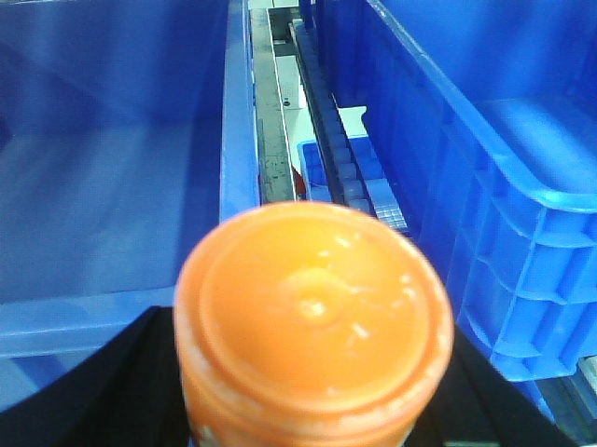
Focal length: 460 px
Input: Please give distance of the orange cylinder at (313,307) from the spot at (125,305). (in inches) Round it. Number only.
Output: 5
Input: So which is further, the spot at (185,250) or the orange cylinder at (313,307)?
Output: spot at (185,250)
Input: What's the depth of the spot at (534,28) in this frame? (in inches) Round it. Number only.
Output: 23
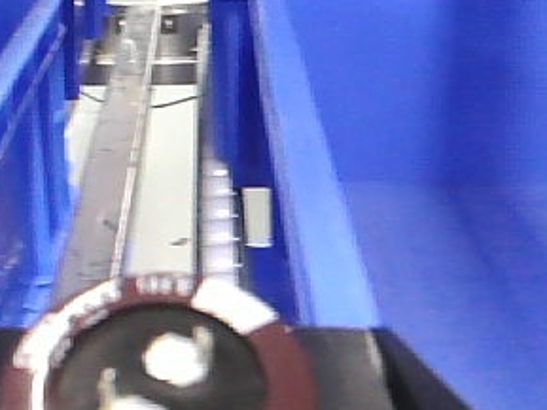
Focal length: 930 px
Input: Please give distance of the spot at (40,170) from the metal roller track at (216,225). (in inches) Round it. Number only.
Output: 7
Input: So which is further, the spot at (415,112) or the spot at (65,380)?
Output: spot at (415,112)
Input: What's the depth of the spot at (235,295) in this frame? (in inches) Round it. Number only.
Output: 4
